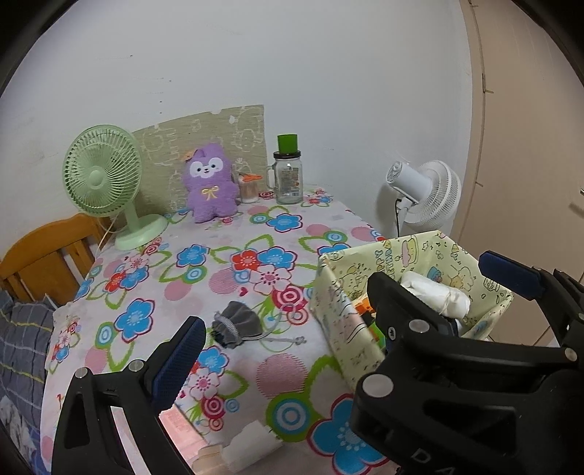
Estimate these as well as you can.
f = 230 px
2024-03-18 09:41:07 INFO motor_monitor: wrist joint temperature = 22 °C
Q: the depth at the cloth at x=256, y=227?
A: The cloth at x=256, y=227 sits about 515 millimetres away.
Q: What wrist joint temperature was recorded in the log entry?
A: The recorded wrist joint temperature was 22 °C.
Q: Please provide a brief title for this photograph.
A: Cluttered Table with Floral Cloth
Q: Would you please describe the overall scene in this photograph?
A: A table with a brightly patterned floral covering stands in a room with pale walls. Various items rest upon it, including fans, a purple plush toy, a clear jar and an open bin holding several objects. Black parts of a gripper are visible in the foreground.
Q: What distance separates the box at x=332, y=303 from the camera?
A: 211 millimetres, roughly.
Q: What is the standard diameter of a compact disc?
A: 12 centimetres
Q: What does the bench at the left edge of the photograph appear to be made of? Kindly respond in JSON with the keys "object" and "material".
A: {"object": "bench", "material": "wood"}
